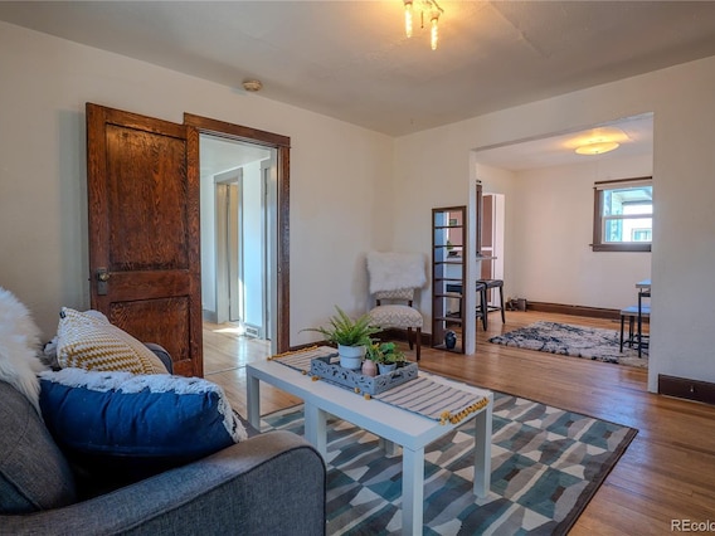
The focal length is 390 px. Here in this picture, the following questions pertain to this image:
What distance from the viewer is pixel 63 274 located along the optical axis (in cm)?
252

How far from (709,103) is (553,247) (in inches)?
161

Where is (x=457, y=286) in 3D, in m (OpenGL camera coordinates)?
(1.08, -0.20, -4.24)

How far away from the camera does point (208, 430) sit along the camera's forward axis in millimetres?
836

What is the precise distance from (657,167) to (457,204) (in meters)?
1.66

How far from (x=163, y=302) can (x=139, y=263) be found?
0.32m

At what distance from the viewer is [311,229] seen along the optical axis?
3.91 m

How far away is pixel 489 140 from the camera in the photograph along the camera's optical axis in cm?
386

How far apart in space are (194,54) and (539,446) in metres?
3.26

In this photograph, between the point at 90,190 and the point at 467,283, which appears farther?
the point at 467,283

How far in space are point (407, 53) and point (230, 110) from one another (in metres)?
1.53

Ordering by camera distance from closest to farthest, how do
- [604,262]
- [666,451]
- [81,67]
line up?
[666,451] → [81,67] → [604,262]

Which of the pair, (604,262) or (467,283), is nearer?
(467,283)

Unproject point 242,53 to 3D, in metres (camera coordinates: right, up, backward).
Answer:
(-0.78, 1.45, -2.63)

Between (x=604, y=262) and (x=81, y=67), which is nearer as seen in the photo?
(x=81, y=67)

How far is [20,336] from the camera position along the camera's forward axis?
3.22 feet

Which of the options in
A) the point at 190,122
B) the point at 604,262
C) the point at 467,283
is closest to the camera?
the point at 190,122

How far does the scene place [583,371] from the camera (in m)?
3.48

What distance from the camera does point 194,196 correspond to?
2920 millimetres

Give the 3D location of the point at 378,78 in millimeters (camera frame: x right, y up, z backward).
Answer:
(159, 1466, -3035)

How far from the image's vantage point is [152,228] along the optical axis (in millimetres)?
2724

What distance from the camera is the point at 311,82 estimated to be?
311cm

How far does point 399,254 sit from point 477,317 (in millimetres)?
2182
